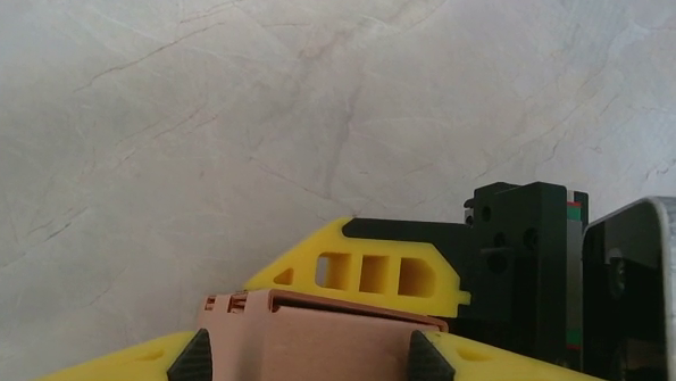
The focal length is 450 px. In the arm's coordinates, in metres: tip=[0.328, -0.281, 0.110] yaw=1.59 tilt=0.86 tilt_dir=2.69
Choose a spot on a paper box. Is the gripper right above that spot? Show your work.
Paper box: at (313, 366)
Spot straight below the gripper: (197, 338)
Offset right in the picture ~ -0.001 m
Offset up in the picture ~ -0.002 m
Picture right, in the arm's axes = (cos(yaw), sin(yaw)) = (cos(1.59), sin(1.59)) = (-0.019, 1.000)
Picture up, in the arm's axes = (-sin(yaw), cos(yaw)) = (-1.000, -0.019)
Move = offset right * picture right + offset up * picture up = -0.001 * (-0.019, 1.000) + (-0.002) * (-1.000, -0.019) = (0.002, -0.001) m
Goal = tip + move = (0.328, -0.281) + (0.002, -0.001) = (0.330, -0.282) m
Length of the move = sqrt(0.002**2 + (-0.001)**2) = 0.002 m
Lined up (within 0.02 m)? 0.002 < 0.02, so yes
